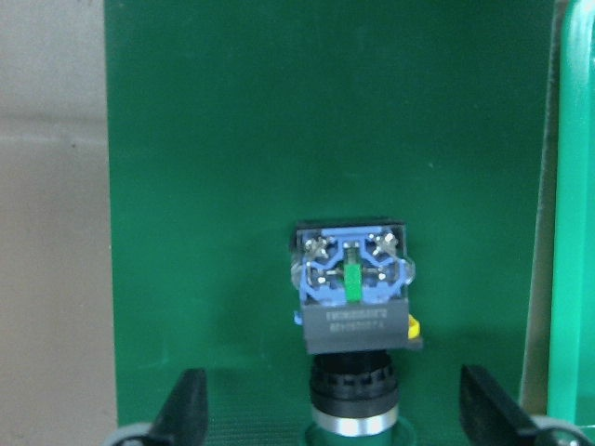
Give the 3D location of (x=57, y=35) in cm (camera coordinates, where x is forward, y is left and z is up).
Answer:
(20.4, 11.8, 8.8)

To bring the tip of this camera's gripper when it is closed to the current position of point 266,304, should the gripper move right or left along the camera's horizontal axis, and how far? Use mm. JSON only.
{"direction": "left", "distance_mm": 24}

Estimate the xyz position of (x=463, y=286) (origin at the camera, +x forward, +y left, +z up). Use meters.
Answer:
(0.153, -0.057, -0.024)

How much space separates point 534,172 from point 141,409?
0.162m

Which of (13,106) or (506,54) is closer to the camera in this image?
(506,54)

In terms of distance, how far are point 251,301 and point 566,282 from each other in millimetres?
151

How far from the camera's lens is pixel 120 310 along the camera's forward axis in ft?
0.487

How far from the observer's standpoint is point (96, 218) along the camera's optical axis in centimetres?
21.6

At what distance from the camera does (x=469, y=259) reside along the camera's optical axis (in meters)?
0.152

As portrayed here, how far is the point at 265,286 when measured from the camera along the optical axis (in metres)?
0.150

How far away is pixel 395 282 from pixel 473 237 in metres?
0.034

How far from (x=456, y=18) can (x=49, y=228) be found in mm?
205

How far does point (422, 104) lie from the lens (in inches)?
5.68

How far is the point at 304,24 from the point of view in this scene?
5.49 inches

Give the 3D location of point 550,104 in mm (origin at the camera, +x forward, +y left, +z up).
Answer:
(196, -113, 53)

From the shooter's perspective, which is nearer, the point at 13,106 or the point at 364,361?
the point at 364,361

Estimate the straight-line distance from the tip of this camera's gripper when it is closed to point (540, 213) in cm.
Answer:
13.4

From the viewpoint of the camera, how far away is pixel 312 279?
0.470 feet

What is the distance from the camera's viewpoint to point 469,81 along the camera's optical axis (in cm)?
14.4

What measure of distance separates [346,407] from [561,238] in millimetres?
130

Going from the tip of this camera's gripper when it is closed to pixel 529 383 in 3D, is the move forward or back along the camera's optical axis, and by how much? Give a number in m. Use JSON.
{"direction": "forward", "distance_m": 0.071}

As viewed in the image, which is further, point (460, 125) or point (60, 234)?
point (60, 234)

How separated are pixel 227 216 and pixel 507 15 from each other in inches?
4.52

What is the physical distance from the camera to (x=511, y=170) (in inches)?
5.83

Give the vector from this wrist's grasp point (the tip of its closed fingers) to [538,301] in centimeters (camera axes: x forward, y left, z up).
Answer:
(6.4, -11.2, 1.7)
